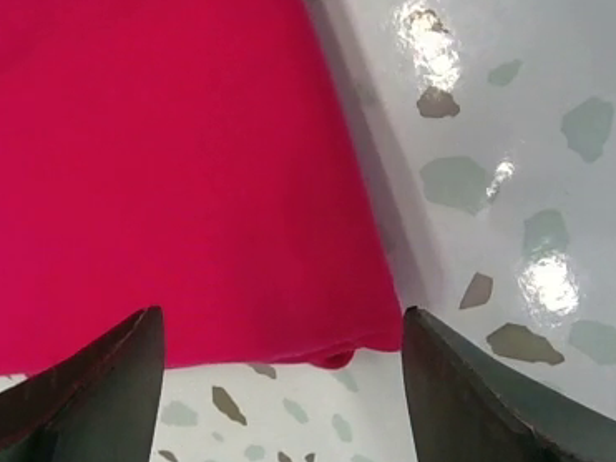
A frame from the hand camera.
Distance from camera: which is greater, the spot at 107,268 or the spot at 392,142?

The spot at 107,268

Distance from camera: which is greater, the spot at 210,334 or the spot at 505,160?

The spot at 210,334

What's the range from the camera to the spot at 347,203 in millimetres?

Around 176 millimetres

